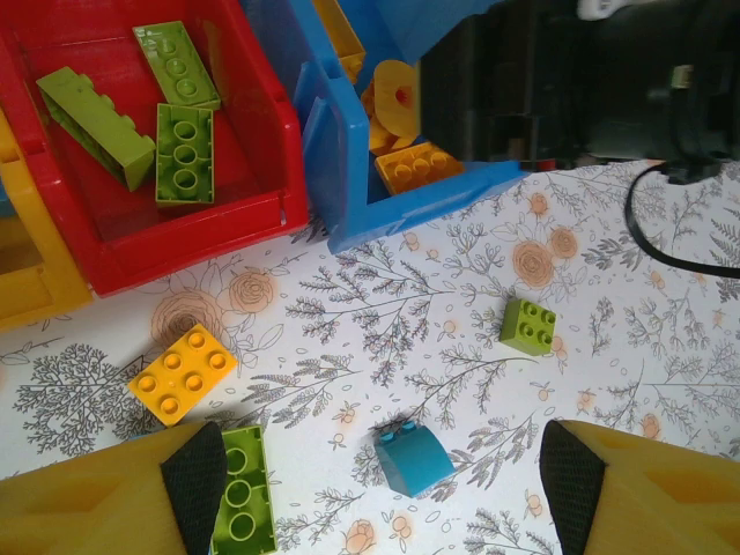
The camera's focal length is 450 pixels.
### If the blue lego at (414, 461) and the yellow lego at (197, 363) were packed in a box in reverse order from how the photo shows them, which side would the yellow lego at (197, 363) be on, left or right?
Right.

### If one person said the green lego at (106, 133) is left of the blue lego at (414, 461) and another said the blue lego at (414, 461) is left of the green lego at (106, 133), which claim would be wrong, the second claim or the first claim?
The second claim.

